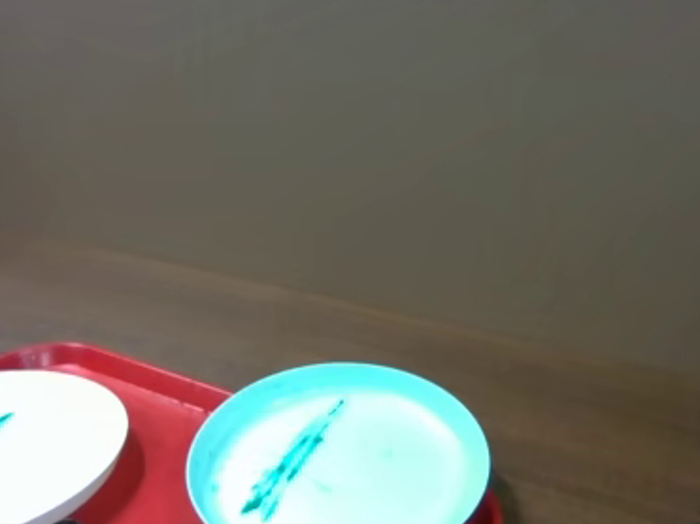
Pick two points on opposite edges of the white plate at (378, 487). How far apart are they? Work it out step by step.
Physical span ~ 18.3 cm
Edges: (187, 473), (489, 473)
Span in the image = 489 - 187 = 302 px
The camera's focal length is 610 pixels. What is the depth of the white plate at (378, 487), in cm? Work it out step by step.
Depth = focal length * physical span / span in the image = 610 * 18.3 / 302 = 37.0 cm
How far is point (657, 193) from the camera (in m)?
0.535
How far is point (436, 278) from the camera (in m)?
0.640
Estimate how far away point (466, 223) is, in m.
0.607
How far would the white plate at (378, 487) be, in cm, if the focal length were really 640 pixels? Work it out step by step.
Depth = focal length * physical span / span in the image = 640 * 18.3 / 302 = 38.8 cm
